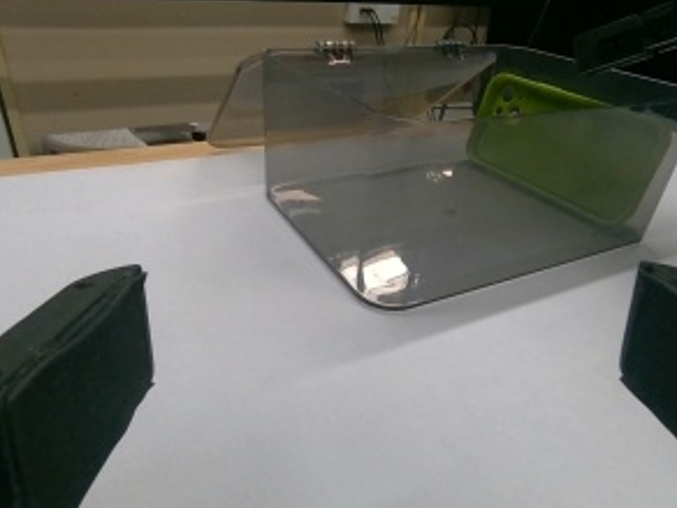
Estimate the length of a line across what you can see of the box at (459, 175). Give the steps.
Physical size ≈ 25.2 cm
Edge pixels: (267, 175), (668, 175)
Size in the image = 668 - 267 = 401 px
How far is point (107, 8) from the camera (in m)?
1.20
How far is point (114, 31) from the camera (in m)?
1.23
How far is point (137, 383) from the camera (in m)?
0.09
